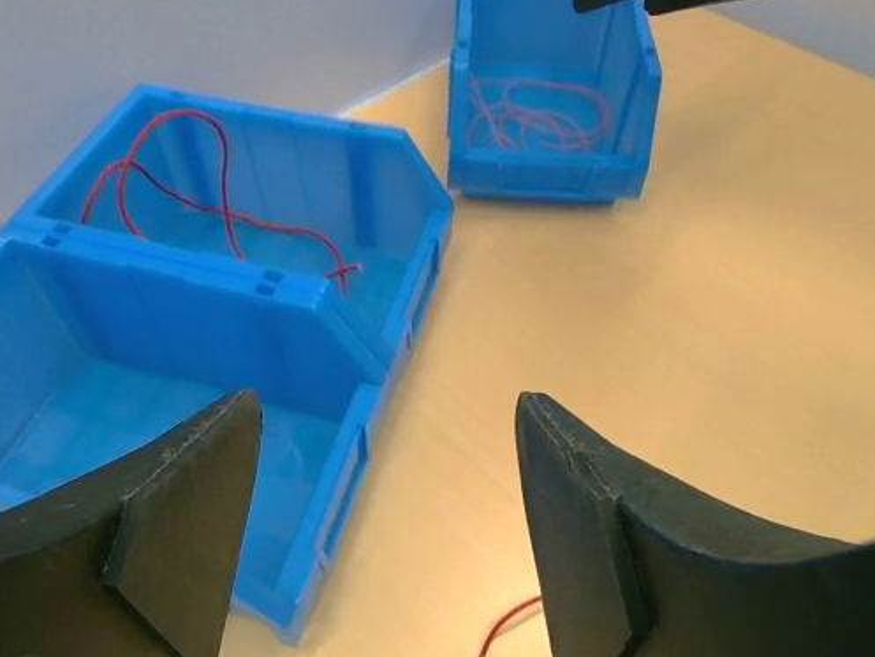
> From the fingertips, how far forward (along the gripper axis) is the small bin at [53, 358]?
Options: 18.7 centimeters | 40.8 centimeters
18.7 centimeters
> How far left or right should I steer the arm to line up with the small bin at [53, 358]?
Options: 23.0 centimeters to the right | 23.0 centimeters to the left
23.0 centimeters to the left
